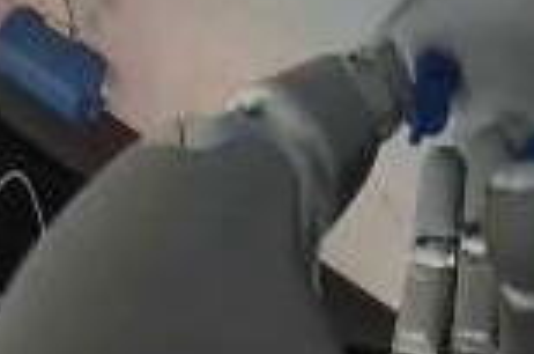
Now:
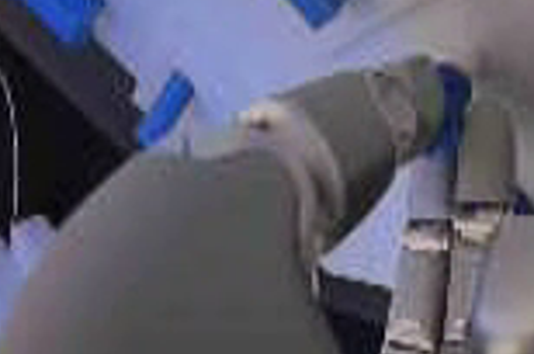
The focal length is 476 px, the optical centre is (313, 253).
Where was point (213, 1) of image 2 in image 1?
[220, 7]
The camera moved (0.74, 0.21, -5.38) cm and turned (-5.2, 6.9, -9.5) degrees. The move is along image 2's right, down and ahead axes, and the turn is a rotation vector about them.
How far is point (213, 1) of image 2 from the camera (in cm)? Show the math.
Match in image 1: (220, 7)
Lens distortion: too large to triangulate
Depth by eye ≈ 19.6 cm
